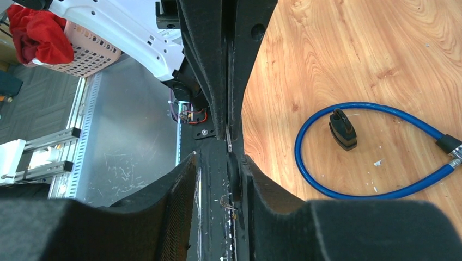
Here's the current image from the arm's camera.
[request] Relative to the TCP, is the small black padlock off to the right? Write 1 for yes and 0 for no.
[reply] 1
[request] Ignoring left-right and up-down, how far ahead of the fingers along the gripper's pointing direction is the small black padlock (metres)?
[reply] 0.156 metres from the fingertips.
